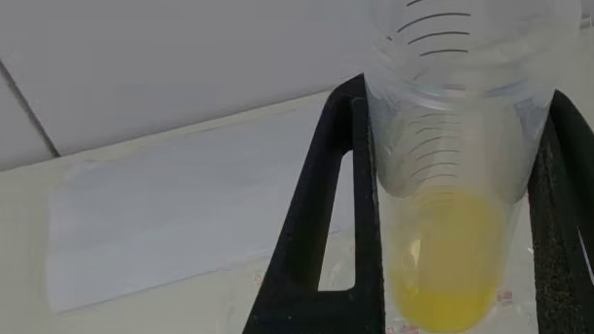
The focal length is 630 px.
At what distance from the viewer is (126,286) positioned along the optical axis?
0.34 m

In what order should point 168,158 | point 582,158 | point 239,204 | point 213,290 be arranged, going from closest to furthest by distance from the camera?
point 582,158
point 213,290
point 239,204
point 168,158

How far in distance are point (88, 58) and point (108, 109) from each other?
4.0 cm

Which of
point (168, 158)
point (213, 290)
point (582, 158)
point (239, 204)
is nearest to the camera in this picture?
point (582, 158)

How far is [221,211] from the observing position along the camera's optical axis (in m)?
0.36

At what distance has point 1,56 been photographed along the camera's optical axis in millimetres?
363

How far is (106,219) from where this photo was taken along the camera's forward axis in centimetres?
36.6

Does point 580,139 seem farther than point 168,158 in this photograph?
No

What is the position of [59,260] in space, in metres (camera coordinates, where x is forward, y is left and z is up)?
(0.355, 0.122, -0.048)

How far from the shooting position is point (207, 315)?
0.33m

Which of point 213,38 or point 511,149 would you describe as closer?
point 511,149

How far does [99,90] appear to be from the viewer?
0.39 meters

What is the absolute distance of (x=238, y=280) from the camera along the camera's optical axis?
1.099 feet

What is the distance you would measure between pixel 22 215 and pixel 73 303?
7.7 centimetres

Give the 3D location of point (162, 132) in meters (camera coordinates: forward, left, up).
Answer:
(0.419, 0.084, 0.023)

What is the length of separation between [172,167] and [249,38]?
89 millimetres

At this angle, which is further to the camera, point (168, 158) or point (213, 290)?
point (168, 158)

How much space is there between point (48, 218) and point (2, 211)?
0.03 metres

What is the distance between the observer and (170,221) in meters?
0.36

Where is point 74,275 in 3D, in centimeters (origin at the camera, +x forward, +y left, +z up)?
(35.0, 11.2, -5.5)

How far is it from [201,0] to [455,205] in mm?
279

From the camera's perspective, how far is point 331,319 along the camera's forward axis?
0.256 ft
